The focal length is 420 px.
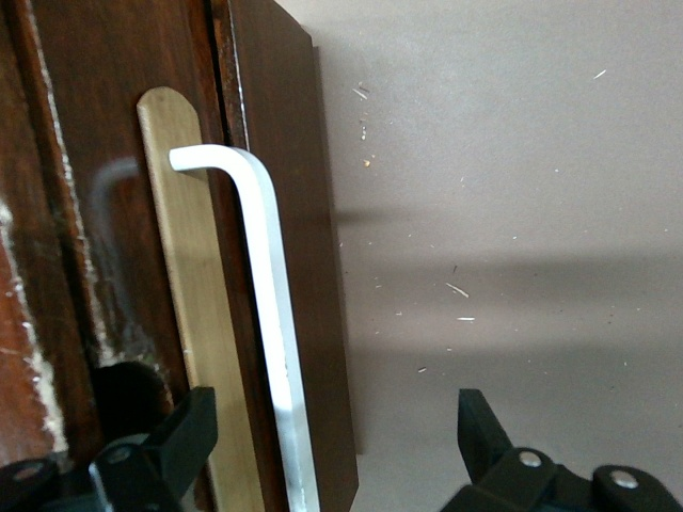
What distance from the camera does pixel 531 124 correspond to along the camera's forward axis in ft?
0.805

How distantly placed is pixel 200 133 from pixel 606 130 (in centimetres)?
22.2

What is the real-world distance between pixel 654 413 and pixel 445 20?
0.907 feet

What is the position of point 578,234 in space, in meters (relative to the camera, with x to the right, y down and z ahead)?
(0.143, -0.016, 0.250)

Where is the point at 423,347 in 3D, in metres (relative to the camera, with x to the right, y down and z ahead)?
(0.055, 0.061, 0.292)

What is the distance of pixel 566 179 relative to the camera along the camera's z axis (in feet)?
0.808

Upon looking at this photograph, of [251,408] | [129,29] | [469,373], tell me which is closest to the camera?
[129,29]

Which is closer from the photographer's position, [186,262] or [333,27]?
[186,262]

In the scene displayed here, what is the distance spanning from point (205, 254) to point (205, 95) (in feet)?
0.213

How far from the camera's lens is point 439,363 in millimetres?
292

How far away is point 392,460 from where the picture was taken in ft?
1.042

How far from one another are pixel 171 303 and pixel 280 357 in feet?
0.135

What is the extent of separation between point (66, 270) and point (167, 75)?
0.076m

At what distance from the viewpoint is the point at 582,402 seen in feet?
0.887

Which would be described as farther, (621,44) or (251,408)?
(621,44)

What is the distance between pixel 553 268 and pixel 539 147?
75mm

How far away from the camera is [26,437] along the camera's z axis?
0.108 metres

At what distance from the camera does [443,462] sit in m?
0.306

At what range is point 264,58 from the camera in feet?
0.640

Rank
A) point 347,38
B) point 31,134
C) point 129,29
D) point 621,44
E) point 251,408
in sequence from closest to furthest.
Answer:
point 31,134 < point 129,29 < point 251,408 < point 621,44 < point 347,38

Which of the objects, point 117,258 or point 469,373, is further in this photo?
point 469,373

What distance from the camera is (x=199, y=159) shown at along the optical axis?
134 millimetres

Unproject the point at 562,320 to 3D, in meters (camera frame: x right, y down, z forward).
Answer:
(0.140, 0.038, 0.263)
